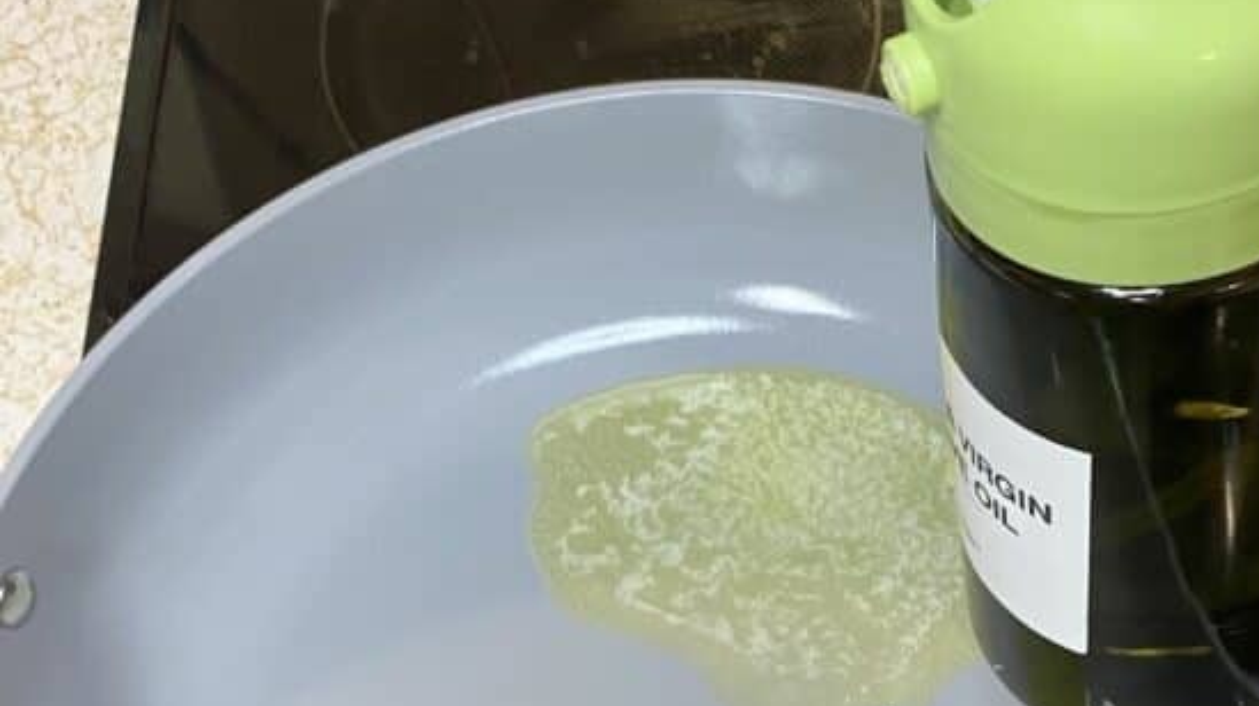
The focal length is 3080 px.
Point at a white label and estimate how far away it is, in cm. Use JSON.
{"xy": [1021, 514], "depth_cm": 53.1}
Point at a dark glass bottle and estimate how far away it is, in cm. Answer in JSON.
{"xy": [1166, 482], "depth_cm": 52.2}
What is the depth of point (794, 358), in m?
0.708
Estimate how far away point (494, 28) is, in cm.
74.7
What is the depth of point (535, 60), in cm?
74.3
